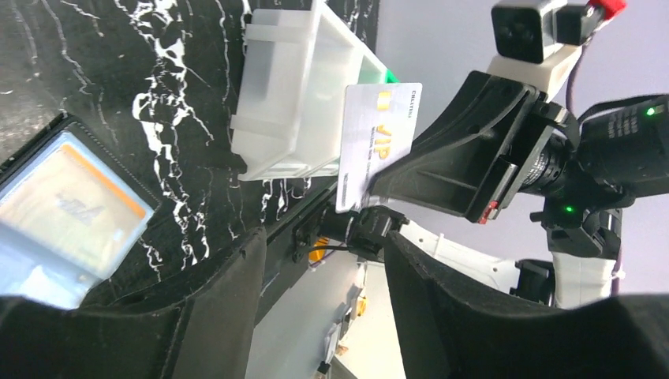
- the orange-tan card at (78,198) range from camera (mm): 224
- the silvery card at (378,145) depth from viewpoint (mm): 217
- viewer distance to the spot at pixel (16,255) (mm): 201
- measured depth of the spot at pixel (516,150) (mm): 241
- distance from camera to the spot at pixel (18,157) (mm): 197
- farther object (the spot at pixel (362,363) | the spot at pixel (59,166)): spot at pixel (362,363)
